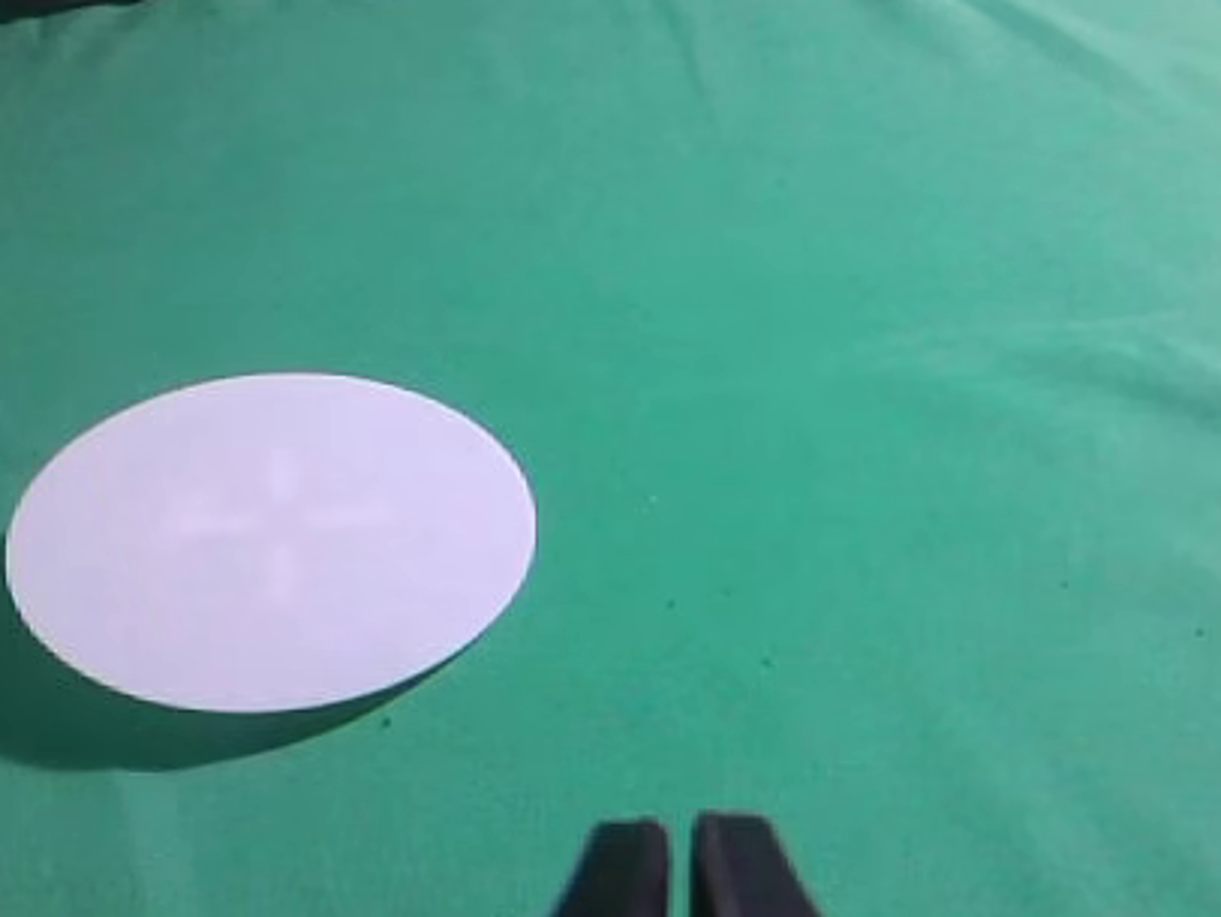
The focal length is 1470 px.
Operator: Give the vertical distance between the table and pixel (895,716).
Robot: 0.0 inches
